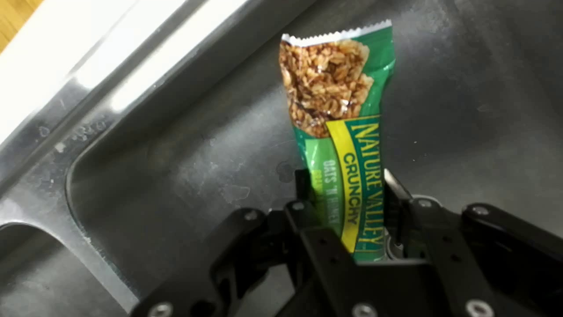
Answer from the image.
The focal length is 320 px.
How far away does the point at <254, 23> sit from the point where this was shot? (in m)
0.210 m or so.
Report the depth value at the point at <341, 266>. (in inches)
Roughly 3.3 in from the viewpoint.
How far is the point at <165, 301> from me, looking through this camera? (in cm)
Roughly 8.2 cm.
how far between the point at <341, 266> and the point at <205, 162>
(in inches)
About 11.4 in.
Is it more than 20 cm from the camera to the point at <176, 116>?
yes
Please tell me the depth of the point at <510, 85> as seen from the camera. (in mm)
That's 271 mm.
